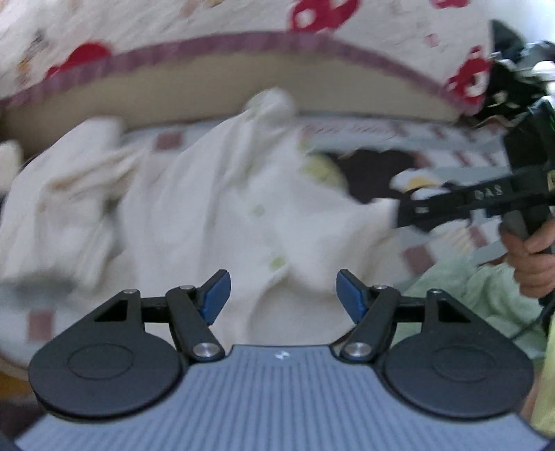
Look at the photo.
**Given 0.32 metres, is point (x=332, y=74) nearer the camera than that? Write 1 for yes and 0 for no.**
0

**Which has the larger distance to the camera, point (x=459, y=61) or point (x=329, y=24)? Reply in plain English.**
That's point (x=459, y=61).

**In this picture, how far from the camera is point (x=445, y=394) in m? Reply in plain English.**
The depth is 0.040 metres.

